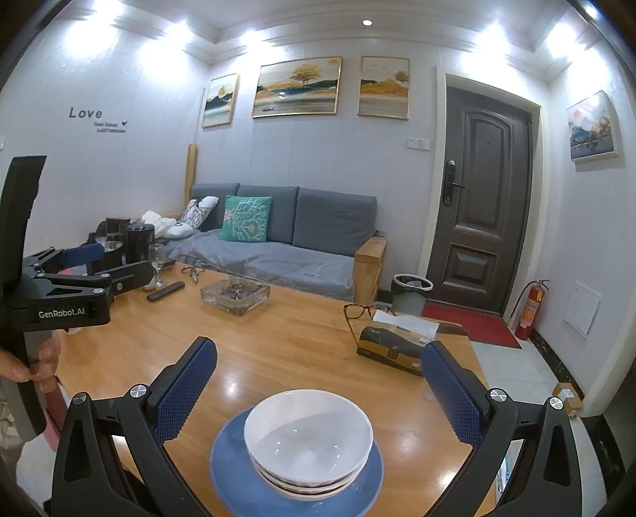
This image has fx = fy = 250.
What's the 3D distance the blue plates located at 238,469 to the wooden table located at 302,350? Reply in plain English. The wooden table located at 302,350 lies at a distance from the blue plates located at 238,469 of about 12.2 inches.
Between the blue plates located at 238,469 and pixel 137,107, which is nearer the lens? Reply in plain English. Weighing pixel 137,107 against the blue plates located at 238,469 for camera distance, the nearer is the blue plates located at 238,469.
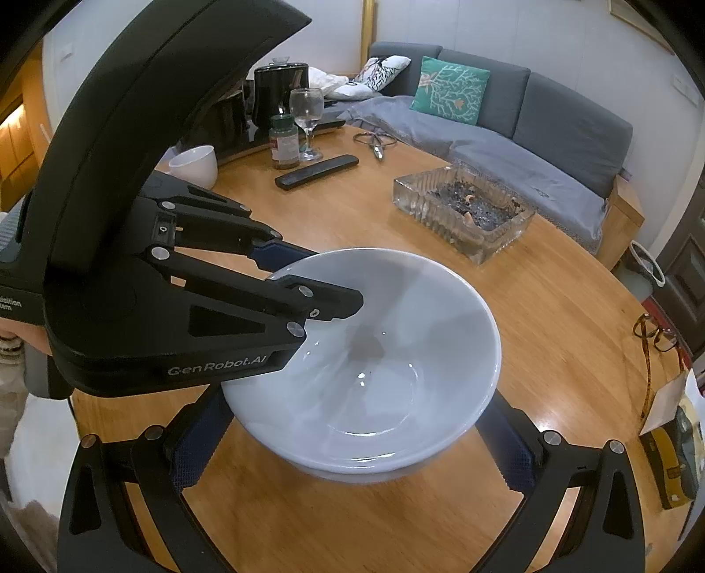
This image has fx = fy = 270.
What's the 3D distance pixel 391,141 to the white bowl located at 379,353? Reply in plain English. The white bowl located at 379,353 lies at a distance from pixel 391,141 of about 21.4 inches.
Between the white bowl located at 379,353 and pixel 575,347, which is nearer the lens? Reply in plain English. Weighing pixel 575,347 against the white bowl located at 379,353 for camera distance, the nearer is the white bowl located at 379,353.
